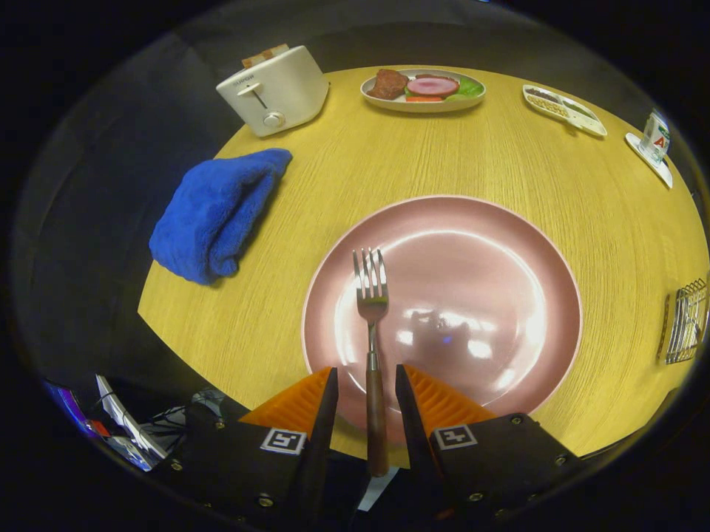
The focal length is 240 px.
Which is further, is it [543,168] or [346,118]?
[346,118]

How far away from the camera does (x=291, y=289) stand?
0.211m

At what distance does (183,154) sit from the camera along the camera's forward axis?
0.440m

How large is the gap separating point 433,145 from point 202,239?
26.8cm

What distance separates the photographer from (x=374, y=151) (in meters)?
0.249

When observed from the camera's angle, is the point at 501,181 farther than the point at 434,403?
Yes

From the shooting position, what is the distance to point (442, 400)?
92 millimetres

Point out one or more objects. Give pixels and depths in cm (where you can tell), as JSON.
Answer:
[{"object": "small tray", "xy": [563, 109]}, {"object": "coaster", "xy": [662, 174]}, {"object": "wire cutlery holder", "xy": [686, 321]}, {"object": "white toaster", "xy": [273, 91]}, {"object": "pink plate", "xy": [538, 296], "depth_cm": 13.8}, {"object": "fork", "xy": [372, 296], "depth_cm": 17.5}]

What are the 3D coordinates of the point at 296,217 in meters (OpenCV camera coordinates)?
(-0.061, -0.057, 0.241)

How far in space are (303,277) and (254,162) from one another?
0.157 m

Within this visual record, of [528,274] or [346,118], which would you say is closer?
[528,274]

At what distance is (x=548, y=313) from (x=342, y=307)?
0.155 metres

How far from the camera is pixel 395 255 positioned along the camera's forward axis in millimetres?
182

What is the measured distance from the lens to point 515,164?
19.6 cm

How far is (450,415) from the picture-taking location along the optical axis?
79 millimetres

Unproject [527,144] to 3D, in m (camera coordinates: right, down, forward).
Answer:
(0.207, -0.176, 0.203)

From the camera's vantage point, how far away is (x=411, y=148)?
23.7 centimetres

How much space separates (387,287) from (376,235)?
0.046 m
